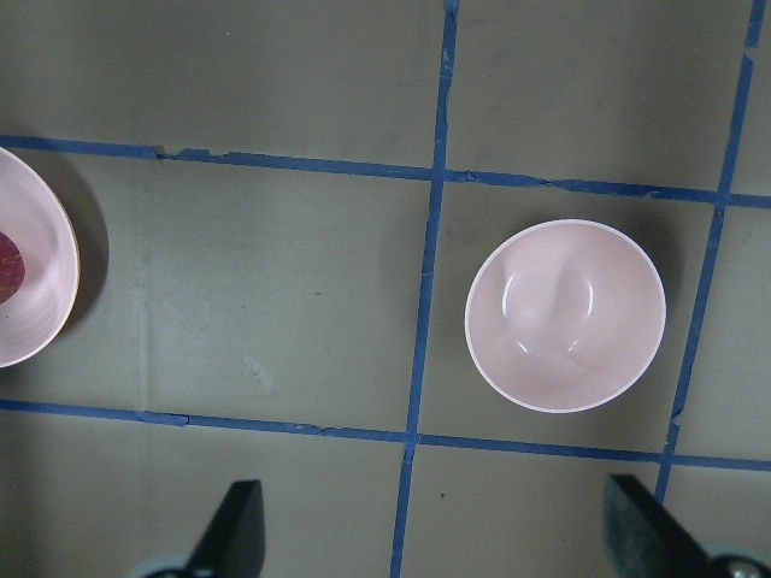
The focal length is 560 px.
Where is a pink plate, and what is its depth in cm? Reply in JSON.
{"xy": [566, 306], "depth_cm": 48.0}
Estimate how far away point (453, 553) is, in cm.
53.7
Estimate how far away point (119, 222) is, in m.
0.47
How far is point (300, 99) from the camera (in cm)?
45.0
